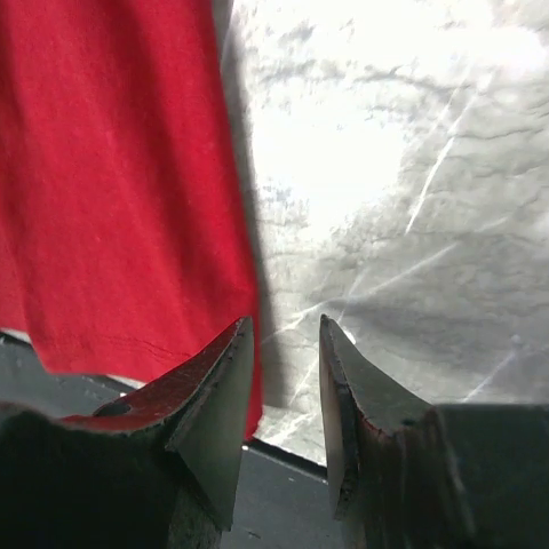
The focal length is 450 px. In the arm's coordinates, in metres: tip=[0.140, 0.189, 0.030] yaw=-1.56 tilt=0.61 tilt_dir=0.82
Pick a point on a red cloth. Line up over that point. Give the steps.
Red cloth: pixel (87, 229)
Where the gripper would land: (314, 297)
Error right in the image ≈ -0.105 m
Error up in the image ≈ 0.013 m
Image right, in the arm's axes = (cos(yaw), sin(yaw)) = (cos(-1.56), sin(-1.56)) = (0.011, -1.000)
Image up, in the arm's axes = (-sin(yaw), cos(yaw)) = (1.000, 0.011)
Move = error right × image right + error up × image up = -0.105 × (0.011, -1.000) + 0.013 × (1.000, 0.011) = (0.012, 0.105) m
New position = tip + move = (0.140, 0.189) + (0.012, 0.105) = (0.152, 0.294) m
Distance to move = √(0.012² + 0.105²) = 0.106 m
Lined up before the move (within 0.02 m)? 0.106 ≥ 0.02, so no
